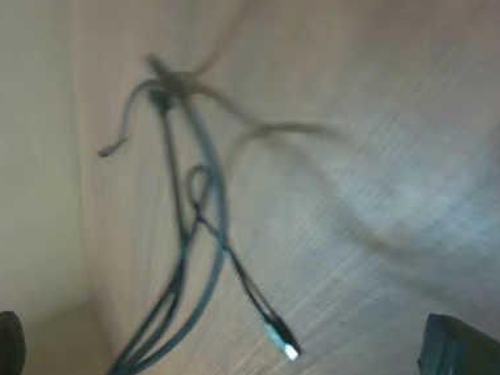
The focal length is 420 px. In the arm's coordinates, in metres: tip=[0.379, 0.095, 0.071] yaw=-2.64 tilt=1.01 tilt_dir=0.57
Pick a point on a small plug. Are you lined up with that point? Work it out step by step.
Small plug: at (277, 330)
Spot straight below the gripper: (446, 228)
Gap right in the picture ≈ -0.077 m
Gap up in the picture ≈ -0.116 m
Picture right, in the arm's axes = (cos(yaw), sin(yaw)) = (cos(-2.64), sin(-2.64)) = (-0.877, -0.481)
Picture up, in the arm's axes = (-sin(yaw), cos(yaw)) = (0.481, -0.877)
Move = gap right · picture right + gap up · picture up = -0.077 · (-0.877, -0.481) + (-0.116) · (0.481, -0.877) = (0.012, 0.139) m
Goal = tip + move = (0.379, 0.095) + (0.012, 0.139) = (0.391, 0.234) m
Length of the move = √(0.012² + 0.139²) = 0.140 m
Lined up (within 0.02 m)? 0.140 ≥ 0.02, so no
